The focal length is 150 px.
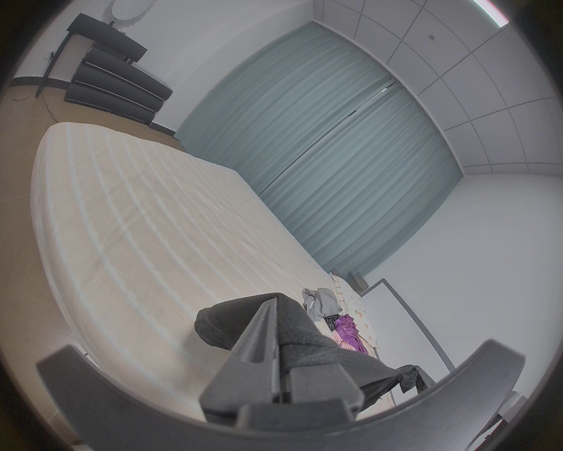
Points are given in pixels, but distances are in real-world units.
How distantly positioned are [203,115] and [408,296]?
3.213 metres

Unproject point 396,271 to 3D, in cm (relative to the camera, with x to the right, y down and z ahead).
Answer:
(132.4, 52.8, 143.6)

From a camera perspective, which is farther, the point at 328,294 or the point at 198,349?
the point at 328,294

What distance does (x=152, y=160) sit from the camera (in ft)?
1.528

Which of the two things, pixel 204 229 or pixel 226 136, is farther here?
pixel 226 136

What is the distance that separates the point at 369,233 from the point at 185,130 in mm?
2894

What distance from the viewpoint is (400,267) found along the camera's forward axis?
4.723 feet

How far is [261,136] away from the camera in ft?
5.407

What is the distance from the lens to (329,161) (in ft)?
5.270

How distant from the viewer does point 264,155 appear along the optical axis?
5.543ft

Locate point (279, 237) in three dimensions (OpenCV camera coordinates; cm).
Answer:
(-1.1, 8.6, 112.4)

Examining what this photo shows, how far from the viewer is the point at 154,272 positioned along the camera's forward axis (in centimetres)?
25.5

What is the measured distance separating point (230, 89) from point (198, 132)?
2.410 feet

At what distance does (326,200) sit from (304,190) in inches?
10.81

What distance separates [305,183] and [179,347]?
67.59 inches

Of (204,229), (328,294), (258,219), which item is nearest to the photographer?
(204,229)

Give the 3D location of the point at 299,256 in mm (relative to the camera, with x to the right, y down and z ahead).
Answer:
(142, 244, 1167)

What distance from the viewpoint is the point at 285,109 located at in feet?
5.061

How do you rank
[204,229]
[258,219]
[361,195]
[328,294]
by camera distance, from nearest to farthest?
[204,229]
[328,294]
[258,219]
[361,195]

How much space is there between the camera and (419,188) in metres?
1.497

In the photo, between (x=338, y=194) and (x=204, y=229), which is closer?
(x=204, y=229)

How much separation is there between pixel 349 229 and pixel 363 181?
584 millimetres

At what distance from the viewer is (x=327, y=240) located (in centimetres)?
179.4
